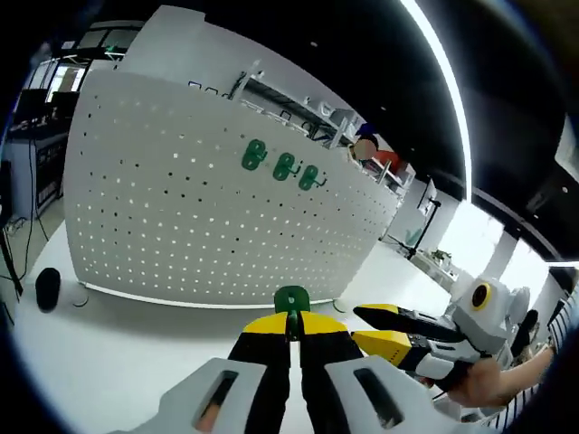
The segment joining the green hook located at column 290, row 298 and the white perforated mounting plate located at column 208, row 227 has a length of 203 mm.
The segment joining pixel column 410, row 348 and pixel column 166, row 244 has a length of 327 mm.
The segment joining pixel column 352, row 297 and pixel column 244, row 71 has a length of 2832 mm.
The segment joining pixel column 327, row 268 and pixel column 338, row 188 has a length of 212 mm.
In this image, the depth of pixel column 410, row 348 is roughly 99 mm.
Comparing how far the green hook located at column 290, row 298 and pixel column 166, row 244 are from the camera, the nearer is the green hook located at column 290, row 298.
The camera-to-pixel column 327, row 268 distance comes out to 465 mm.
